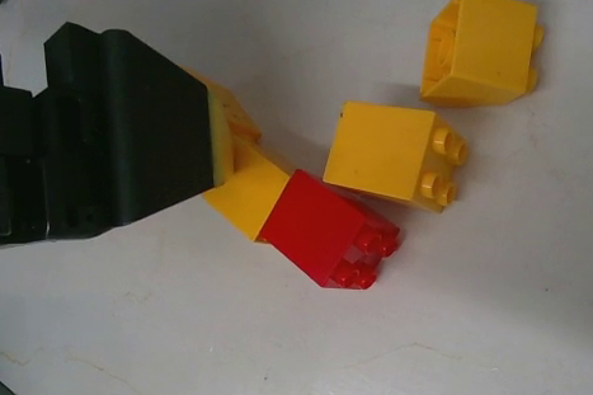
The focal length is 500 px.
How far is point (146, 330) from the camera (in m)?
0.28
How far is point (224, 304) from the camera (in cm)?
25.4
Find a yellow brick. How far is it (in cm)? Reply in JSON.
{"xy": [399, 155], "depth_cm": 17.6}
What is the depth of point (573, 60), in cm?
17.8
